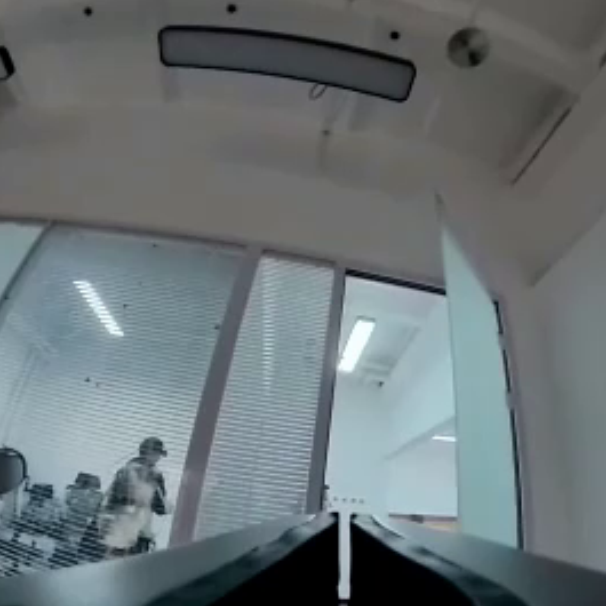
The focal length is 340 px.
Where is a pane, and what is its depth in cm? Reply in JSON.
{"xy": [257, 472], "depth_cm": 119.9}
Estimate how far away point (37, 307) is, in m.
1.251
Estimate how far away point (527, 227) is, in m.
2.238
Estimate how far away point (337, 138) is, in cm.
225.1
